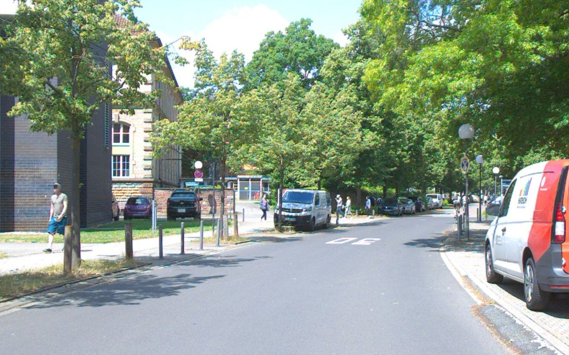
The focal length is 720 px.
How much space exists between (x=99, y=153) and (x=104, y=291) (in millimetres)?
26207

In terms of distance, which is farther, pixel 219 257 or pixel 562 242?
pixel 219 257

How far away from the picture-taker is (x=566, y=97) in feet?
70.5

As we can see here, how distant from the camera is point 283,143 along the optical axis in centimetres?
3195

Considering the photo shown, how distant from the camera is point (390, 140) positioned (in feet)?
189

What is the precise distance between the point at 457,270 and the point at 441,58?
5693 mm

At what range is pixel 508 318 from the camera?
8.41 m

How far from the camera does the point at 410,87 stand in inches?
743

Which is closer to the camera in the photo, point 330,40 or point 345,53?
point 345,53

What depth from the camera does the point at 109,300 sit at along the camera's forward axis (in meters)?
10.6

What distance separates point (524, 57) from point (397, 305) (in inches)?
461

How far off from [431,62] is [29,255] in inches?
440

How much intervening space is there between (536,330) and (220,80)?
1785cm

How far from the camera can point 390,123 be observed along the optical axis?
5783cm

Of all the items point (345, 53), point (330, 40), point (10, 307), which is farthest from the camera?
point (330, 40)

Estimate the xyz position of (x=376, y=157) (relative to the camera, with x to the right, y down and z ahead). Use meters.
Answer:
(8.26, -1.70, 65.04)

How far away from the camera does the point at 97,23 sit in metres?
13.8

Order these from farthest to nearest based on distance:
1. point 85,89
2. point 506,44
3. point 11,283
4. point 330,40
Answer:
point 330,40, point 506,44, point 85,89, point 11,283

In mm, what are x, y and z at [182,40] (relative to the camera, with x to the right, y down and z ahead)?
(-2154, -2767, 15460)

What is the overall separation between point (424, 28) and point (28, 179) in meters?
15.4

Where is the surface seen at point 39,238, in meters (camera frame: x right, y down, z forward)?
(-8.22, 1.95, 24.44)

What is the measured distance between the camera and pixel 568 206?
26.4ft

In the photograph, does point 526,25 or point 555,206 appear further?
point 526,25
